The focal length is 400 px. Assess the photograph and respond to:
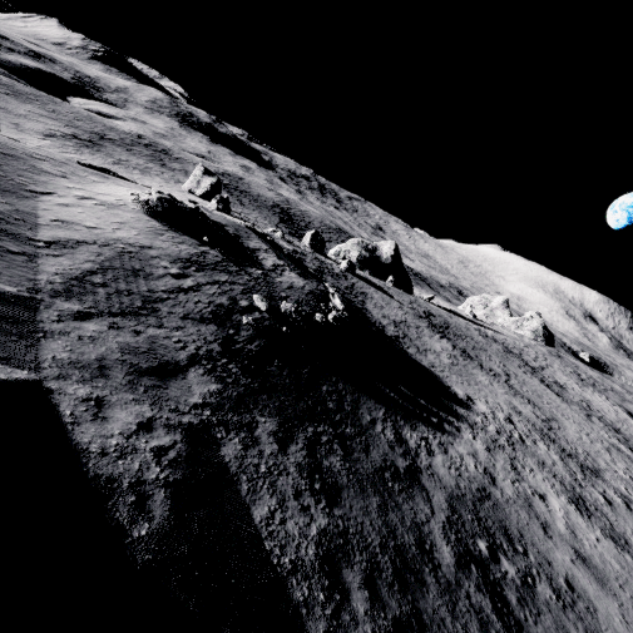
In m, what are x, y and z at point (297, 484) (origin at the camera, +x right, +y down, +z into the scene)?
(-0.49, 4.24, 10.16)

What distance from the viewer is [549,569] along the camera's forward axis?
1405cm

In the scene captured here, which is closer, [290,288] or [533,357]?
[290,288]

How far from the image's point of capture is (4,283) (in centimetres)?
1018

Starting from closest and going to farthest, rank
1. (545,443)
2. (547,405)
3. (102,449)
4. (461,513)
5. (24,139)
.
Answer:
(102,449) → (461,513) → (545,443) → (547,405) → (24,139)

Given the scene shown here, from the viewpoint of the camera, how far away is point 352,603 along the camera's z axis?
7.82m

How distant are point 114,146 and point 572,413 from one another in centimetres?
7399

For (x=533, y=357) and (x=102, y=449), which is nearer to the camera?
(x=102, y=449)

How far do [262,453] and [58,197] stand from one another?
14622 millimetres

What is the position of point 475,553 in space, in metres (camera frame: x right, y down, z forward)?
(4.82, 7.21, 12.53)

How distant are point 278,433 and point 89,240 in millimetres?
10279

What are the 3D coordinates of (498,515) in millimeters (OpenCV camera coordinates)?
(6809, 7500, 15510)

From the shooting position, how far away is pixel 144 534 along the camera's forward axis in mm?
5914

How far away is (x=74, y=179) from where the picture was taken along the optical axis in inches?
830

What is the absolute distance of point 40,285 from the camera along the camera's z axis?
11114mm

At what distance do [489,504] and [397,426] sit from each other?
4391 millimetres

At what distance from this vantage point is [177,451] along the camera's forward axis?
8.31 meters

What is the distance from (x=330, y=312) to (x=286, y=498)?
1361 cm

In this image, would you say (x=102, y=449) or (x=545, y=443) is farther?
(x=545, y=443)

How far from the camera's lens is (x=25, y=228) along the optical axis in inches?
520

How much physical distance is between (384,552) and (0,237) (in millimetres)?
14033

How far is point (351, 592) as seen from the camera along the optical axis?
26.4 ft

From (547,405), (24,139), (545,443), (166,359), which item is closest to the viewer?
(166,359)
